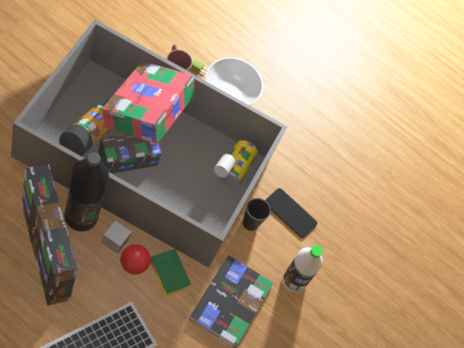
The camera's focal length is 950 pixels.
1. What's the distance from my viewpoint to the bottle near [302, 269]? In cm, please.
239
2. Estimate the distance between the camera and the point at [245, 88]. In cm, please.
278
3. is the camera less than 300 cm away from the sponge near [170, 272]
Yes
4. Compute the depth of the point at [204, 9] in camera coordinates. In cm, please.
290
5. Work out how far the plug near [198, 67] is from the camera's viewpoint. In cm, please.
275
